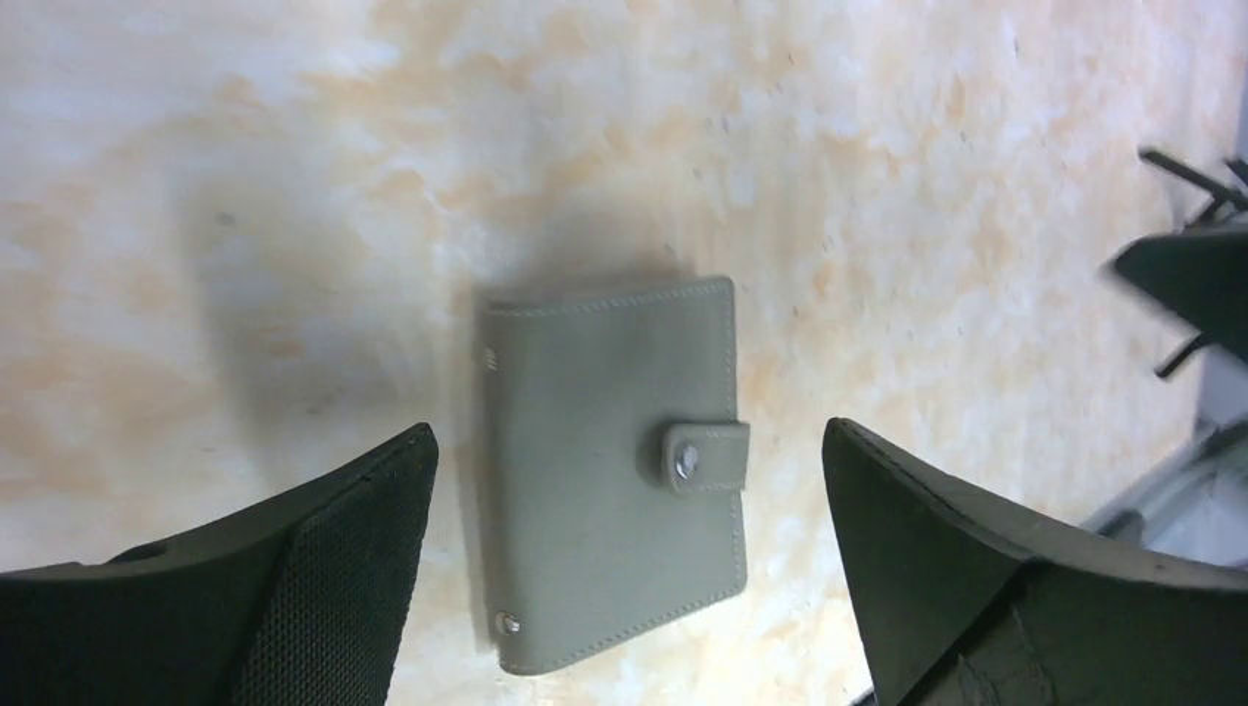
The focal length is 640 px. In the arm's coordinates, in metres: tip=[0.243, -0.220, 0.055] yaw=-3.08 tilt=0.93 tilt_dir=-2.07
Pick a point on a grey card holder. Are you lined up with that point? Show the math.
Grey card holder: pixel (617, 433)
Spot straight below the gripper: (576, 414)
Offset right in the image ≈ 0.013 m
Offset up in the image ≈ -0.007 m
Image right, in the arm's axes = (cos(yaw), sin(yaw)) = (cos(-3.08), sin(-3.08)) = (-0.998, -0.062)
Image up, in the arm's axes = (-sin(yaw), cos(yaw)) = (0.062, -0.998)
Move = offset right * image right + offset up * image up = 0.013 * (-0.998, -0.062) + (-0.007) * (0.062, -0.998) = (-0.013, 0.006) m
Goal = tip + move = (0.243, -0.220) + (-0.013, 0.006) = (0.230, -0.214) m
Distance to move = sqrt((-0.013)^2 + 0.006^2) = 0.014 m
Lined up (within 0.02 m)? 0.014 < 0.02, so yes
